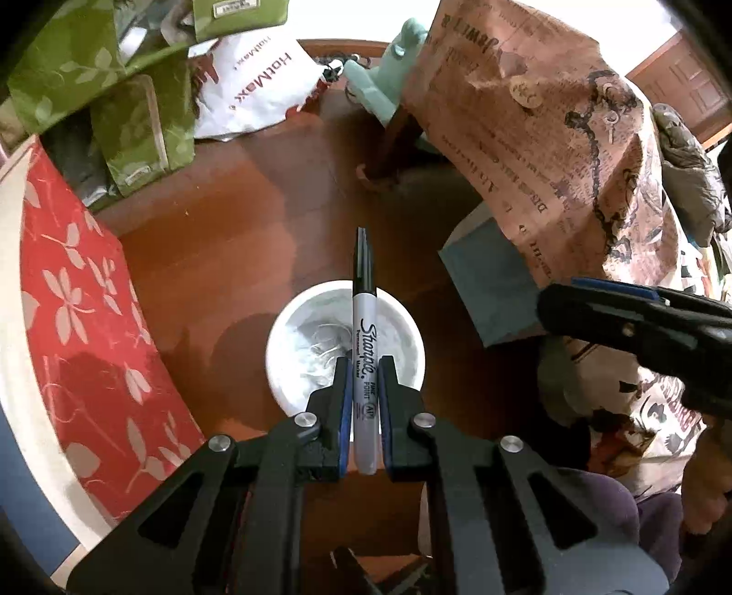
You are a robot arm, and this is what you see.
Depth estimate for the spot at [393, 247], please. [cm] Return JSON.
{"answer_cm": 57.7}

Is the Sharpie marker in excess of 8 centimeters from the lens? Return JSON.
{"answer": true}

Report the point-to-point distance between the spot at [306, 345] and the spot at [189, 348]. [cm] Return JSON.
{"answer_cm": 20.6}

